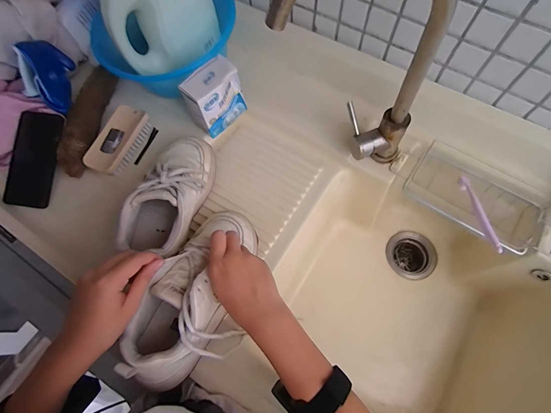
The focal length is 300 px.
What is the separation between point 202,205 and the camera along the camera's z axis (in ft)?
1.679

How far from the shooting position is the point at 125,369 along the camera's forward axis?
303 millimetres

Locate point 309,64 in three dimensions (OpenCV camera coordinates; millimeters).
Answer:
(67, -283, 602)

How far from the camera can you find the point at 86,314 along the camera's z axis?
29.6cm

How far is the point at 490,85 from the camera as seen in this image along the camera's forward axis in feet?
1.596

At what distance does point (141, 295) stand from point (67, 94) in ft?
1.448

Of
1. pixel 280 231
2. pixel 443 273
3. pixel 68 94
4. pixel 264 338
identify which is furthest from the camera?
pixel 443 273

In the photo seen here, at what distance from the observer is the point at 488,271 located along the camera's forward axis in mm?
559

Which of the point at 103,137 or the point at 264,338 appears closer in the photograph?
the point at 264,338

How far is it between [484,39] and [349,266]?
0.459 m

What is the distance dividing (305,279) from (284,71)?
43.3 cm

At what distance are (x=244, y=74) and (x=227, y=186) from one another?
0.832ft

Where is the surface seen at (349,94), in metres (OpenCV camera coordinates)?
(0.143, -0.217, 0.584)

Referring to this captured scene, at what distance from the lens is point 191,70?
1.635 ft

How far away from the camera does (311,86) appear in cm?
60.6

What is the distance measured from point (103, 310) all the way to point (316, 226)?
1.436 ft

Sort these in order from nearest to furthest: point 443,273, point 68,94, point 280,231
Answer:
point 280,231 → point 68,94 → point 443,273

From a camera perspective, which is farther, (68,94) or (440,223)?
(440,223)

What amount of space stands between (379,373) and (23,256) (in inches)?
27.64

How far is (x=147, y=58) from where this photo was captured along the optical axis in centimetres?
51.6

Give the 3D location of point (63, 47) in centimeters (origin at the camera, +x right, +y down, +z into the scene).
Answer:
(-40.0, -30.0, 56.9)

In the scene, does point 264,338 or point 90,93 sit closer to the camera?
point 264,338

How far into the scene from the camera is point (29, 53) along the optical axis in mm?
469
